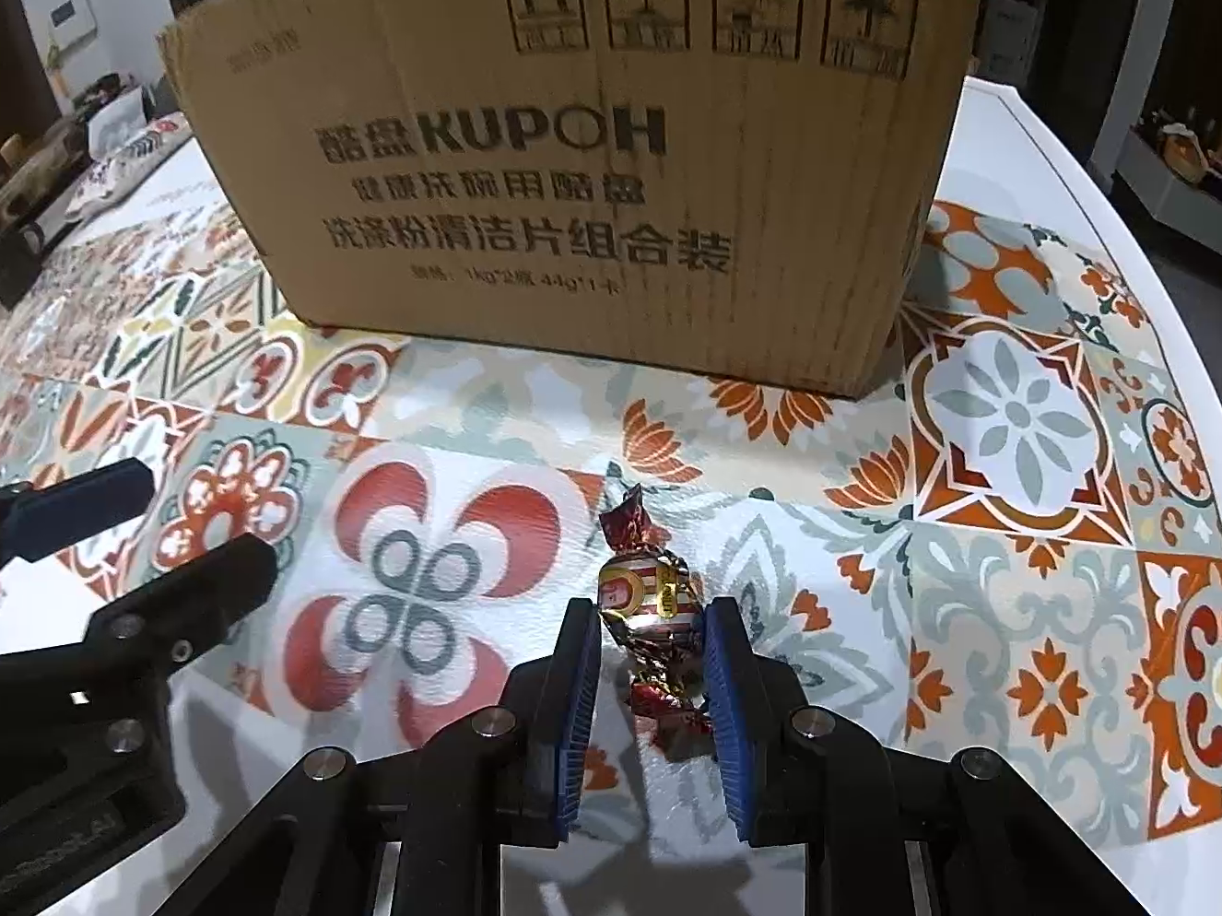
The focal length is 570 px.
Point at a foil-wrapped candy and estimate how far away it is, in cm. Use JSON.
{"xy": [650, 606], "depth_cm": 11.0}
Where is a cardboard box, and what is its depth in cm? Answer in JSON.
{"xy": [640, 111], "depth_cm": 10.6}
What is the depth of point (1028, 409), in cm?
17.1
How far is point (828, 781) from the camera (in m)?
0.063
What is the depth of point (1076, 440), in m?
0.163
